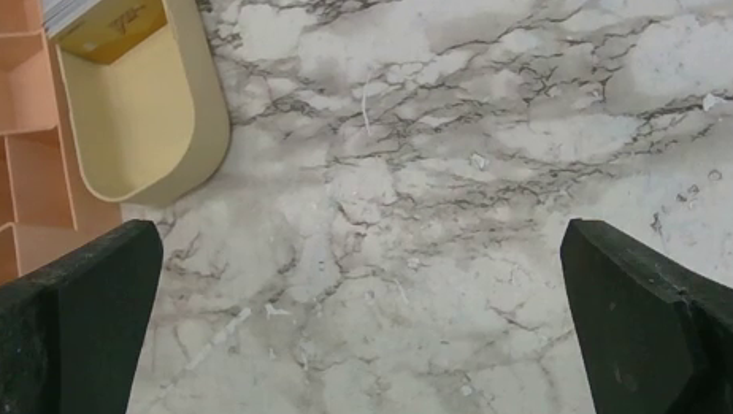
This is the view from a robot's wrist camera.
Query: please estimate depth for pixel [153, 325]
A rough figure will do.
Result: 48 cm
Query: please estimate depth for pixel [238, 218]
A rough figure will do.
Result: 46 cm
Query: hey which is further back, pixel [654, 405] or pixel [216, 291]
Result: pixel [216, 291]
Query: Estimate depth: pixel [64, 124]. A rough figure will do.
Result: 49 cm
